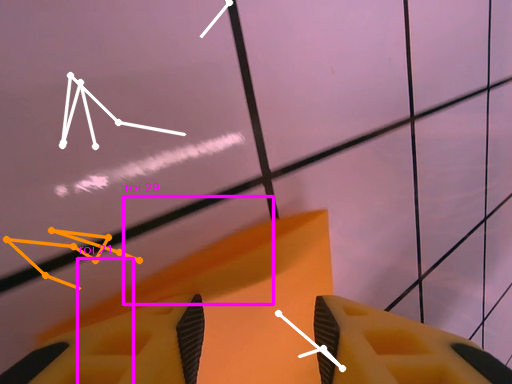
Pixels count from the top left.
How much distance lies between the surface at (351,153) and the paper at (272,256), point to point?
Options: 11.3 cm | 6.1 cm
6.1 cm
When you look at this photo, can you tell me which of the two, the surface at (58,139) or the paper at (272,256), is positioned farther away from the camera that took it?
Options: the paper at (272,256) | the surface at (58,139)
the paper at (272,256)
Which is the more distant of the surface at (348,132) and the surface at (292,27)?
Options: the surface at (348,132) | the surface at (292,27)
the surface at (348,132)
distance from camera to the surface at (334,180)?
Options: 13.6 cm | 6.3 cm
13.6 cm
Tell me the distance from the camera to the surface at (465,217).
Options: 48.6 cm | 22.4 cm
22.4 cm
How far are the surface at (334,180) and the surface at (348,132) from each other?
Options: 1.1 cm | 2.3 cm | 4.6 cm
2.3 cm
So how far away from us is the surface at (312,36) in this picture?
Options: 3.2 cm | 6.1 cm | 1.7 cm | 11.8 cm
11.8 cm
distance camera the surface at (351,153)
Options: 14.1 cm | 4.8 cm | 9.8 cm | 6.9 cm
14.1 cm
